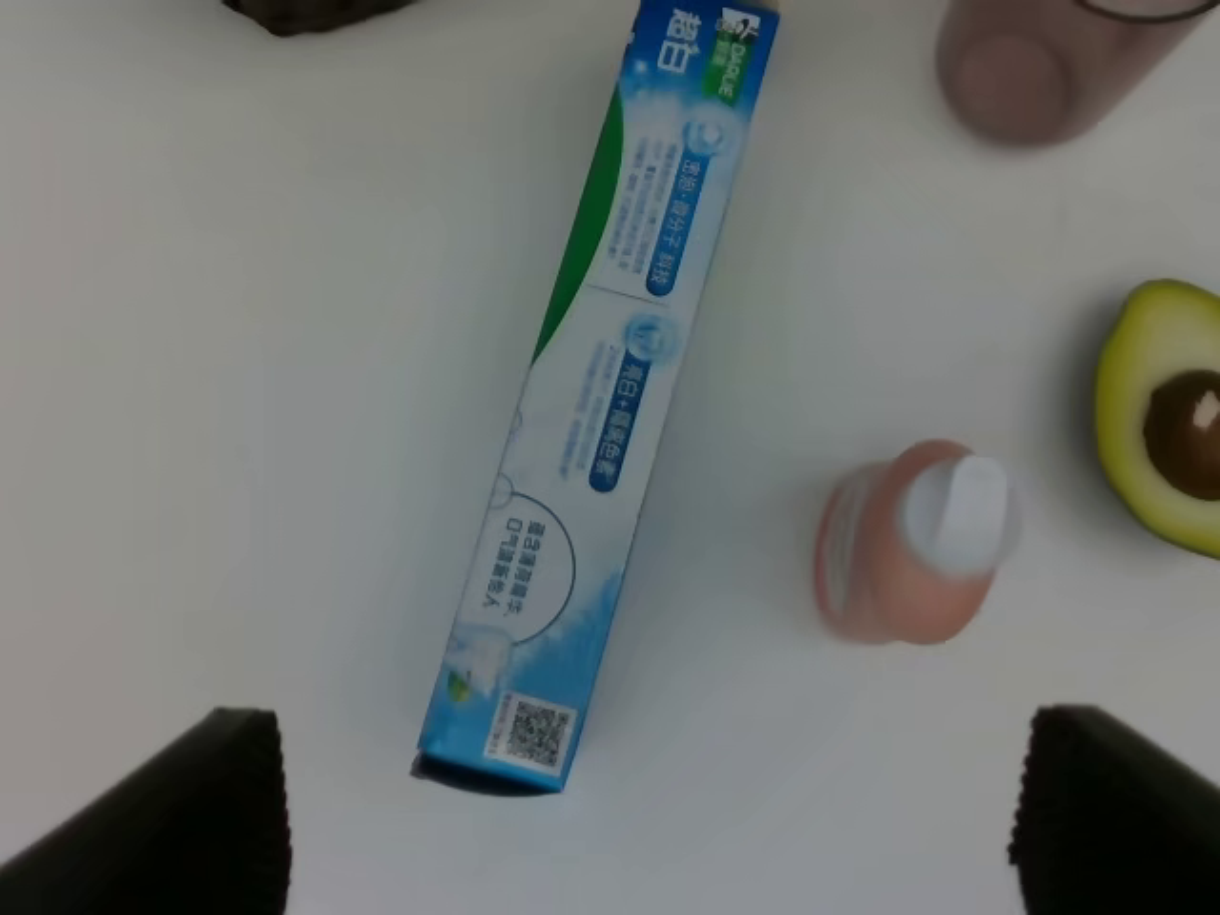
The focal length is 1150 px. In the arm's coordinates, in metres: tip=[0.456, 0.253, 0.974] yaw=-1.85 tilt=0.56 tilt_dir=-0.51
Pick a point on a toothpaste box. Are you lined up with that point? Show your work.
Toothpaste box: at (530, 628)
Going straight down, the gripper lands at: (533, 675)
Gap right in the picture ~ -0.001 m
Gap up in the picture ~ 0.013 m
Picture right, in the arm's axes = (cos(yaw), sin(yaw)) = (cos(-1.85), sin(-1.85)) = (-0.276, -0.961)
Picture up, in the arm's axes = (-sin(yaw), cos(yaw)) = (0.961, -0.276)
Move = gap right * picture right + gap up * picture up = -0.001 * (-0.276, -0.961) + 0.013 * (0.961, -0.276) = (0.013, -0.003) m
New position = tip + move = (0.456, 0.253) + (0.013, -0.003) = (0.469, 0.250) m
Distance to move = sqrt(0.013**2 + (-0.003)**2) = 0.013 m
Lined up (within 0.02 m)? 0.013 < 0.02, so yes
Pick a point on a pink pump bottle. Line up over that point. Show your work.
Pink pump bottle: at (917, 532)
Going straight down, the gripper lands at: (533, 675)
Gap right in the picture ~ 0.090 m
Gap up in the picture ~ 0.035 m
Picture right, in the arm's axes = (cos(yaw), sin(yaw)) = (cos(-1.85), sin(-1.85)) = (-0.276, -0.961)
Picture up, in the arm's axes = (-sin(yaw), cos(yaw)) = (0.961, -0.276)
Move = gap right * picture right + gap up * picture up = 0.090 * (-0.276, -0.961) + 0.035 * (0.961, -0.276) = (0.009, -0.096) m
New position = tip + move = (0.456, 0.253) + (0.009, -0.096) = (0.465, 0.157) m
Distance to move = sqrt(0.009**2 + (-0.096)**2) = 0.096 m
Lined up already (within 0.02 m)? 0.096 >= 0.02, so no
